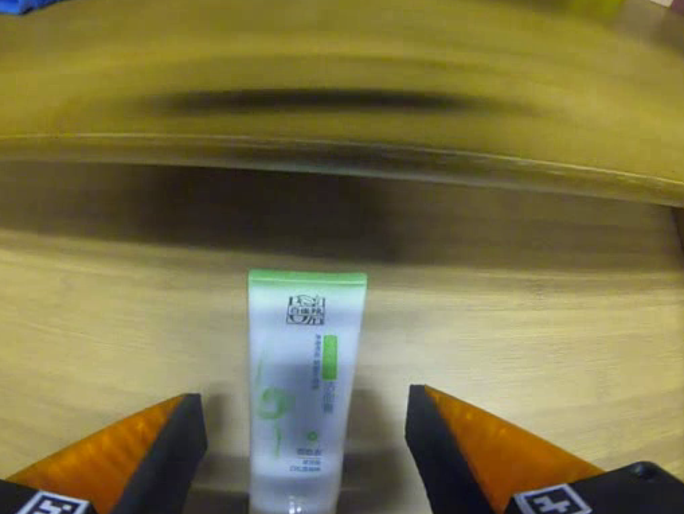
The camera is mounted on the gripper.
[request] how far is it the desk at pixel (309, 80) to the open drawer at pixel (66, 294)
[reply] 20.0 centimeters
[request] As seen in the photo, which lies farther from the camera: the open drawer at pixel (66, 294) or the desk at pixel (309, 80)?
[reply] the open drawer
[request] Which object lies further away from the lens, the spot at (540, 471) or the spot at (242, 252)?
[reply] the spot at (242, 252)
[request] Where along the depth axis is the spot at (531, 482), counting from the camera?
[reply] 8.8 centimeters
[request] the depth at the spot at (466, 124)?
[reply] 11.3 centimeters
